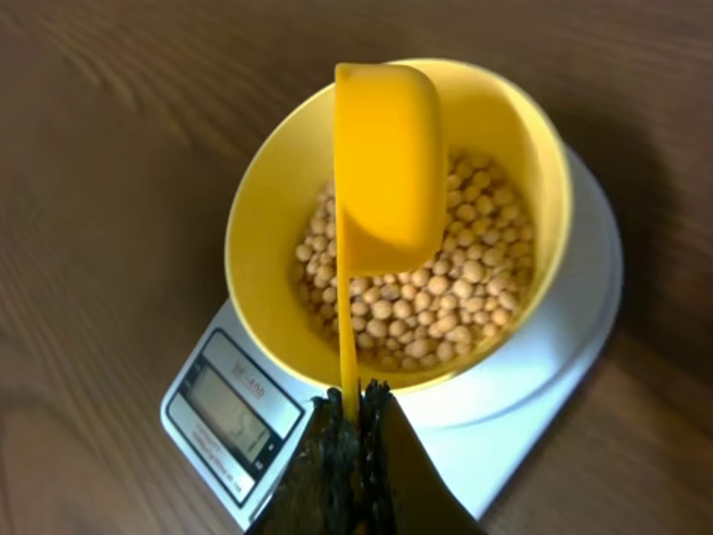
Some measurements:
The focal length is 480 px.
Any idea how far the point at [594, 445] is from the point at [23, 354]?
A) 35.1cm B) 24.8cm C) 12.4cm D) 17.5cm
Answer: A)
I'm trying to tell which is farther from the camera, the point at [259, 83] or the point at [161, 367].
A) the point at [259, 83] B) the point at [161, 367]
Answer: A)
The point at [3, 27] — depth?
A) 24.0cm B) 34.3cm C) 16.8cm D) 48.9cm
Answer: D)
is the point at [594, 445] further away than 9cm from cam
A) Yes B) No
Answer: A)
